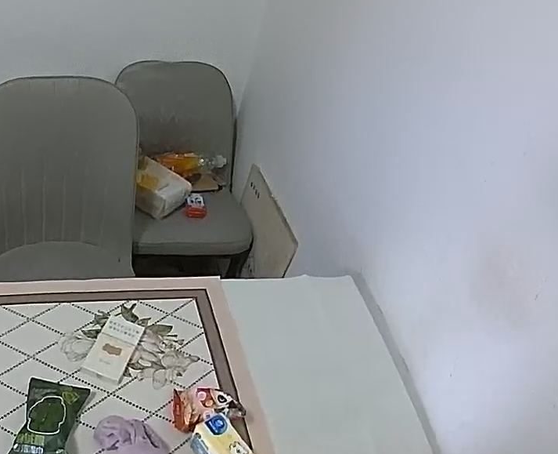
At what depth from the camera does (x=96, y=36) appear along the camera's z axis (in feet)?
4.214

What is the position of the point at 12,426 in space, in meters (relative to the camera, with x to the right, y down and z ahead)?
(-0.323, 0.240, 0.490)

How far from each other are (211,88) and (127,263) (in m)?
0.636

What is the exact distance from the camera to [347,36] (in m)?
1.018

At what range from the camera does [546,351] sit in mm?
564

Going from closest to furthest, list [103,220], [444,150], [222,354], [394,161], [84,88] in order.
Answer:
[222,354]
[444,150]
[394,161]
[84,88]
[103,220]

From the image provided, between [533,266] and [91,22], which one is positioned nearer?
[533,266]

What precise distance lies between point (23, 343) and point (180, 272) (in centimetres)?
89.3

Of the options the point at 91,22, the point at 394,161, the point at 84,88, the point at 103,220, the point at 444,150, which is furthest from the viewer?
the point at 91,22

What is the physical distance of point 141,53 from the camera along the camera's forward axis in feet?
4.481

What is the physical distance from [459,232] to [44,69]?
47.55 inches

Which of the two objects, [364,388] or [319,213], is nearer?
[364,388]

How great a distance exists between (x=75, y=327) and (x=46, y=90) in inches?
23.08

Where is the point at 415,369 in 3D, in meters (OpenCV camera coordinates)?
(0.249, 0.232, 0.800)

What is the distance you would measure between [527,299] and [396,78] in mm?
466

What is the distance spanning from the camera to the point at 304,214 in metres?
1.197

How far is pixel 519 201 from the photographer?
0.631 meters

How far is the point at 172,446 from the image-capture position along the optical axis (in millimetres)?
553

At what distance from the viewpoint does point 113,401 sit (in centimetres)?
57.1

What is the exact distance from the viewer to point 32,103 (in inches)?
37.13

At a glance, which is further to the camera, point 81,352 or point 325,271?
point 325,271

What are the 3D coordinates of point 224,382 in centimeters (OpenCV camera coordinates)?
(-7.5, 21.9, 65.9)

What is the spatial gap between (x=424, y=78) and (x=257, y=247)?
2.530 feet
